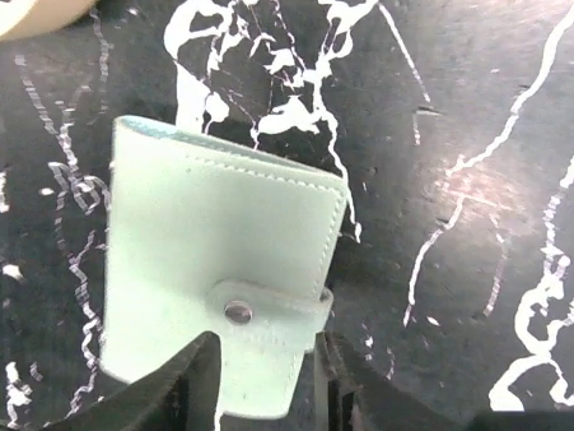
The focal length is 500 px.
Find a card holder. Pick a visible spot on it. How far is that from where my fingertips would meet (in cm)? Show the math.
Where the fingertips would meet: pixel (266, 340), depth ≈ 14.9 cm
Card holder: pixel (223, 228), depth ≈ 16.5 cm
Forward = object depth − fingertip depth = 16.5 − 14.9 = 1.6 cm
Right of the fingertips ≈ -1.5 cm
Down from the fingertips ≈ -3.5 cm
Distance = √(forward² + right² + down²) = √(1.6² + (-1.5)² + (-3.5)²) = 4.1 cm
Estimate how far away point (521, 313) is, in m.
0.180
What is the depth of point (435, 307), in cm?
18.4
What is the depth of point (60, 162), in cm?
17.5
